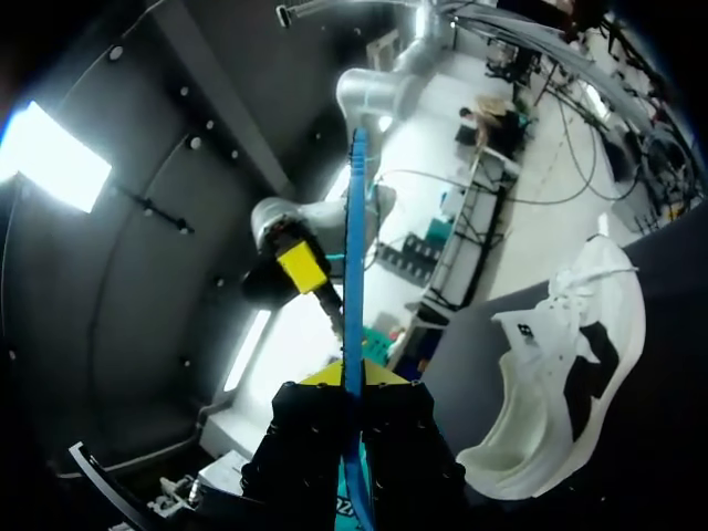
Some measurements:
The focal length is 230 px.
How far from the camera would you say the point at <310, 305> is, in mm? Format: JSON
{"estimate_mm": 3276}
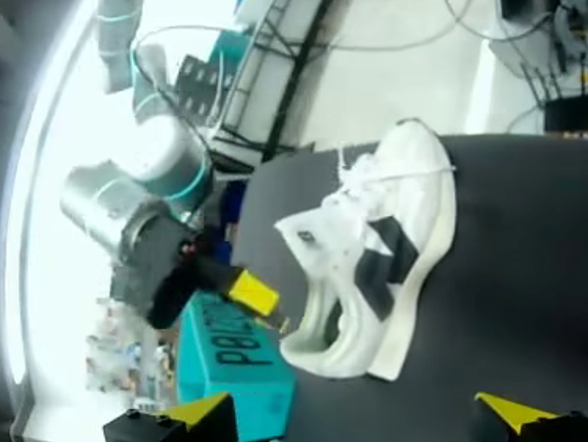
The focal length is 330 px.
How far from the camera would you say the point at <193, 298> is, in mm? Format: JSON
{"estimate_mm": 780}
